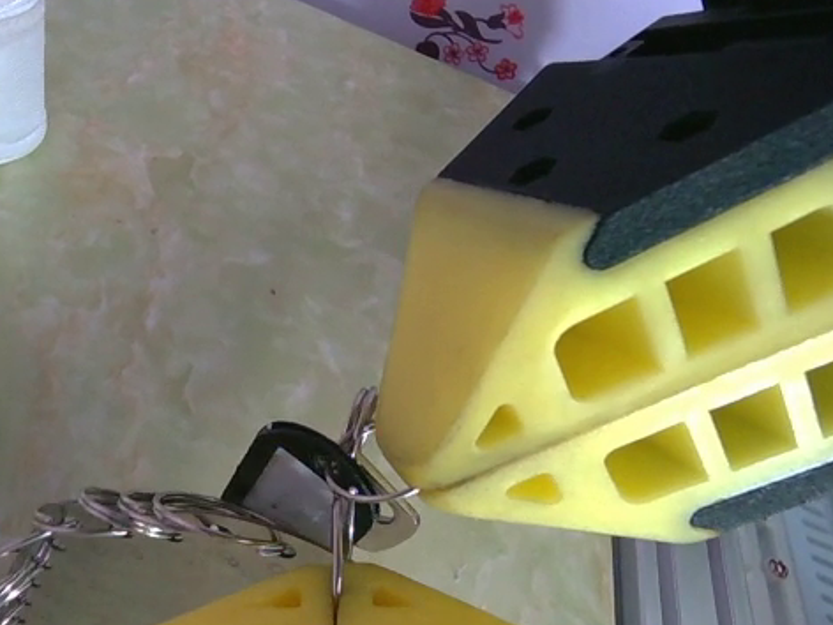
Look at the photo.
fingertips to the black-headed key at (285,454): 2 centimeters
